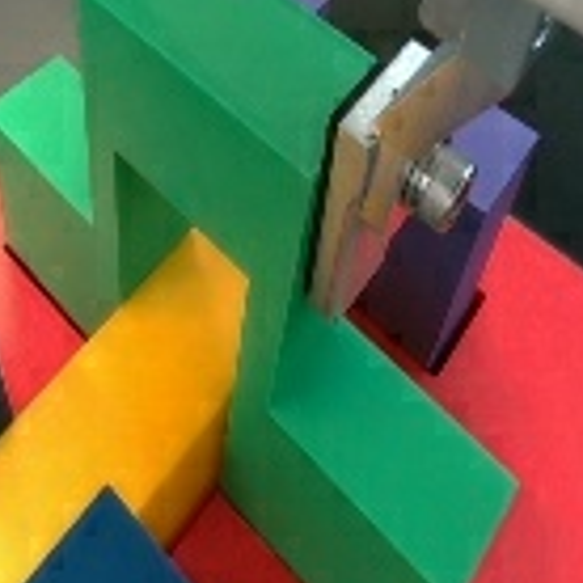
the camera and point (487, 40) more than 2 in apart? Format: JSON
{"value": true}
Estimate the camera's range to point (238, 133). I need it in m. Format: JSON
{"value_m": 0.123}
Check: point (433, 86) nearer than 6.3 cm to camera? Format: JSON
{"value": false}
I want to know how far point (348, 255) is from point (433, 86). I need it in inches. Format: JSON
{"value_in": 1.2}
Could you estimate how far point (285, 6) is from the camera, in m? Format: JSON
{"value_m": 0.140}
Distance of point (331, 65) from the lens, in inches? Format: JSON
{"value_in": 5.2}
